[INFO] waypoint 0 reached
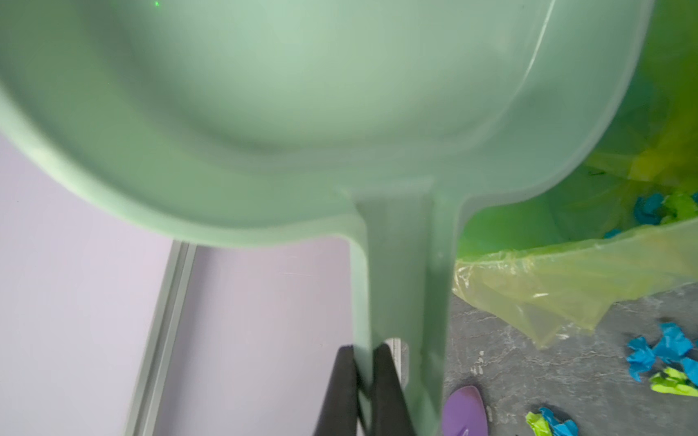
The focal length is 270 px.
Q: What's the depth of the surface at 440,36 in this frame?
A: 0.09 m
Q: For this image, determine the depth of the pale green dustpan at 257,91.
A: 0.07 m
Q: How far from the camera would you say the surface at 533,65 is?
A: 0.10 m
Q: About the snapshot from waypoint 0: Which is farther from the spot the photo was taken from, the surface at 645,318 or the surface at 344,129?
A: the surface at 645,318
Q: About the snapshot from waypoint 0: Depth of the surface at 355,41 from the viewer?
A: 0.08 m
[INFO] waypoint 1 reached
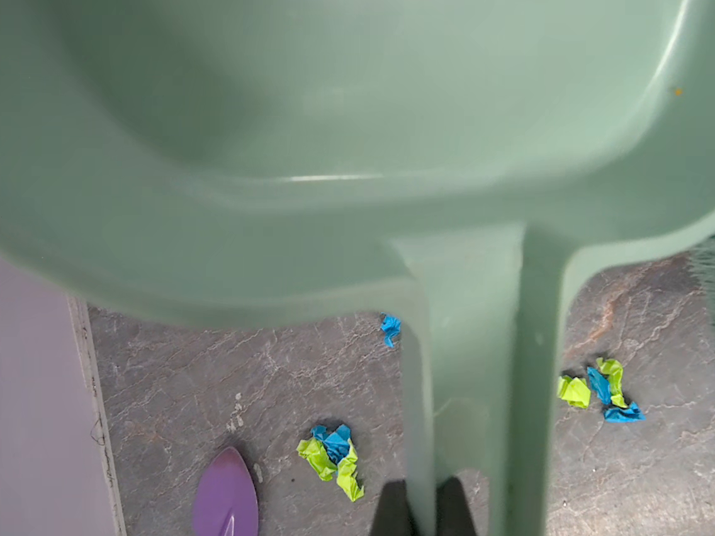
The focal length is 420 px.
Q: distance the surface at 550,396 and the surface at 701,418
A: 0.31 m
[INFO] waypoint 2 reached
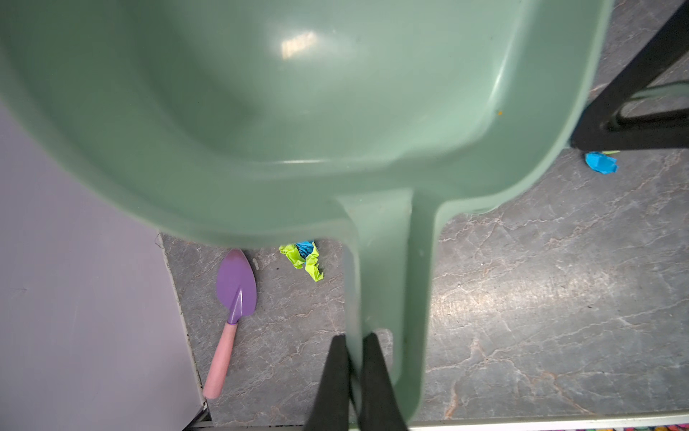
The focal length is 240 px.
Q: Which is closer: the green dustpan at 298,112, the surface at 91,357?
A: the green dustpan at 298,112
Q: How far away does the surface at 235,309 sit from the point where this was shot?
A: 0.36 m
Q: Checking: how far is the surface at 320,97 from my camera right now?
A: 0.08 m
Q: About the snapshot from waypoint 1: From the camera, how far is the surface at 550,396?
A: 0.07 m
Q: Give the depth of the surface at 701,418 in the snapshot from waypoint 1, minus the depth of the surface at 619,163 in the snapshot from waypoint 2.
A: 0.05 m
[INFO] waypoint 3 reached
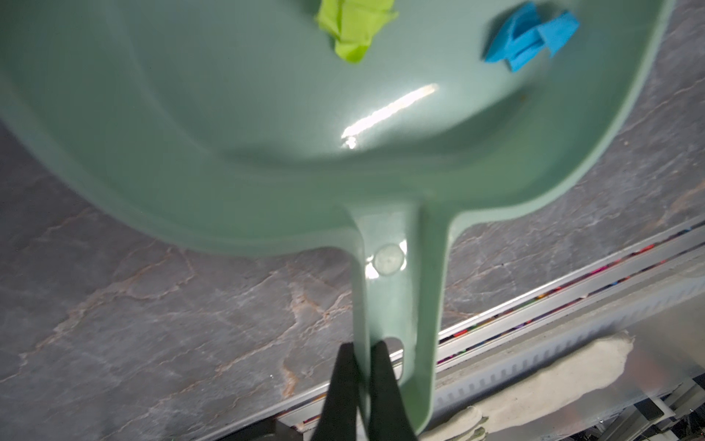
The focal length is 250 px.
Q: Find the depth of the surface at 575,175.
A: 0.07 m
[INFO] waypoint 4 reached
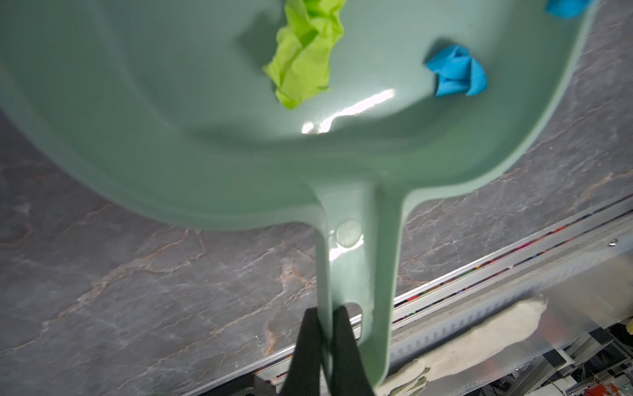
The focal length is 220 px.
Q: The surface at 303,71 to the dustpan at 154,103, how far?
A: 0.05 m
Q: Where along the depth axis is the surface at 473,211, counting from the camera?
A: 0.15 m
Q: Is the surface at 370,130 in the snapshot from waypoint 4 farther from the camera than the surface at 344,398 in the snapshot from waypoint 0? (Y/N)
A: Y
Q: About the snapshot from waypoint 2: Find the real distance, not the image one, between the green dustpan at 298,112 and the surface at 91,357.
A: 0.49 m
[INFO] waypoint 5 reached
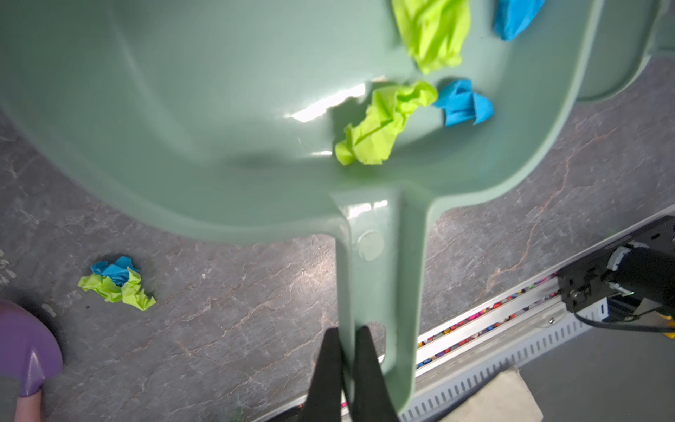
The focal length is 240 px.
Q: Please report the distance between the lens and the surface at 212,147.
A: 0.07 m
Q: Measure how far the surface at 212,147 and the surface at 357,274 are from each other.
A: 0.06 m
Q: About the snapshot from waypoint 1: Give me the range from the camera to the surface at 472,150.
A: 0.09 m
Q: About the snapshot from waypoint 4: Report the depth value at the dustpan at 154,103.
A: 0.07 m
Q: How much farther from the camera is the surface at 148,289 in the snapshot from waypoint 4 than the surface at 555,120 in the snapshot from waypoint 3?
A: 0.03 m
